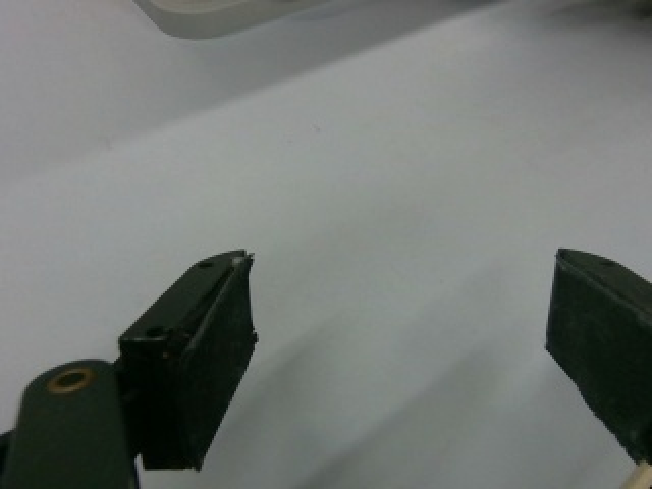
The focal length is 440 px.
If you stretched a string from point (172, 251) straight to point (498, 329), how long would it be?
10.1cm
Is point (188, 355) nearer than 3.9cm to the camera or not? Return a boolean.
False
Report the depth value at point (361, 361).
11.9cm
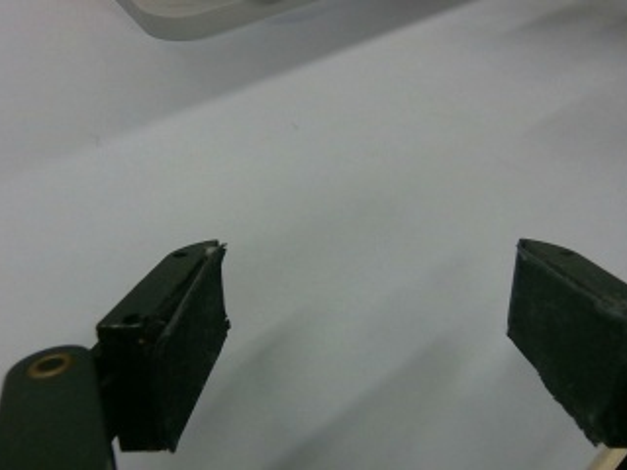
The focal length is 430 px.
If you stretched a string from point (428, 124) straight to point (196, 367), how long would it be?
14.1cm
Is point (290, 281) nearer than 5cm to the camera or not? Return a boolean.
False
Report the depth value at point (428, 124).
17.9cm
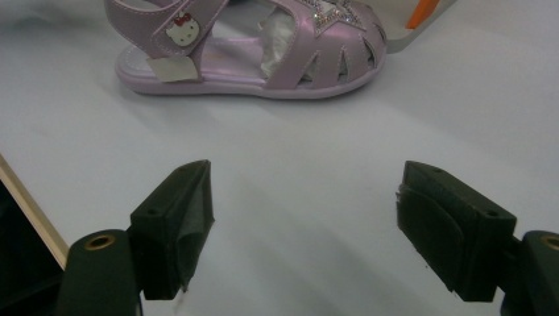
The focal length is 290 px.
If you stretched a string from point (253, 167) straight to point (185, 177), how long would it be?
7.3cm
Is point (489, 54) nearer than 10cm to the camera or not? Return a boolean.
False
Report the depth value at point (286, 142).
16.5cm
